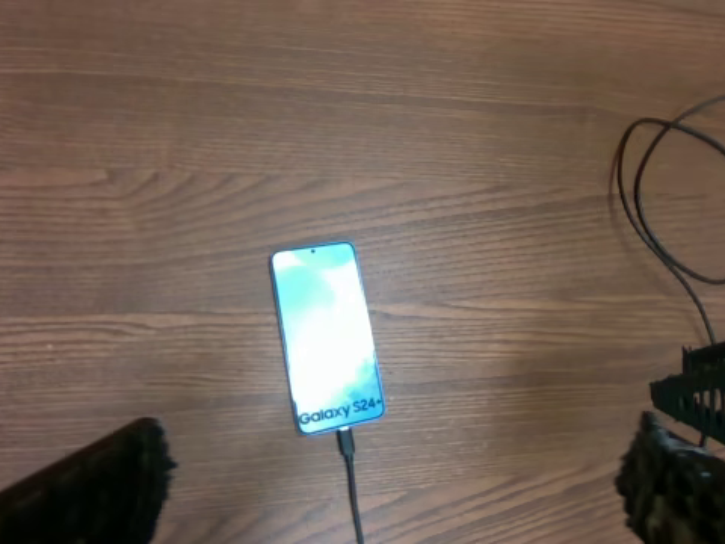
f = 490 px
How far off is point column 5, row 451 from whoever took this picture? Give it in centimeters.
37.7

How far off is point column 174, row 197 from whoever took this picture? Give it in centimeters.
43.7

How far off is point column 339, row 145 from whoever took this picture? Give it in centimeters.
47.5

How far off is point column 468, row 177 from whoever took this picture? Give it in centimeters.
49.5

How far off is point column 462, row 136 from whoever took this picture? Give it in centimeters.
50.3

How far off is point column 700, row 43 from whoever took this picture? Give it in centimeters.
60.1

